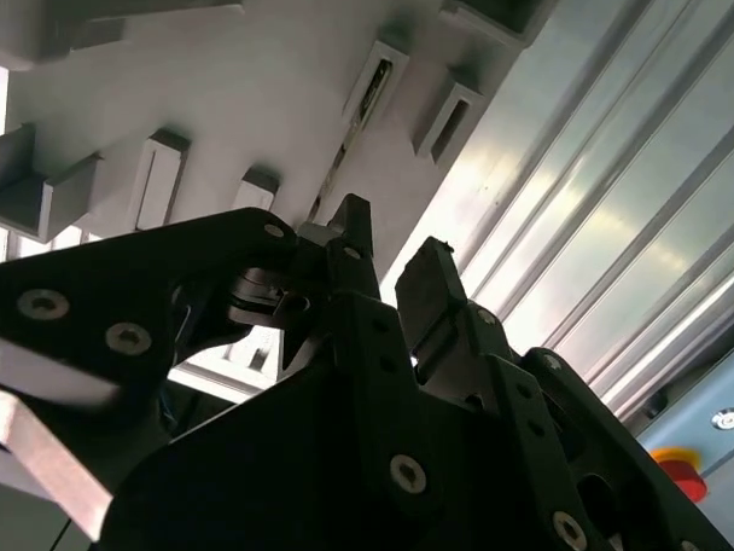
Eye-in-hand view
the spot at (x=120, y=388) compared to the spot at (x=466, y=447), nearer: the spot at (x=120, y=388)
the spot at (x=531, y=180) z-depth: 243 mm
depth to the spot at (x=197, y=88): 215 mm
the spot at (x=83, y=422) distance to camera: 66 mm
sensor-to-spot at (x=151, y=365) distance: 68 mm
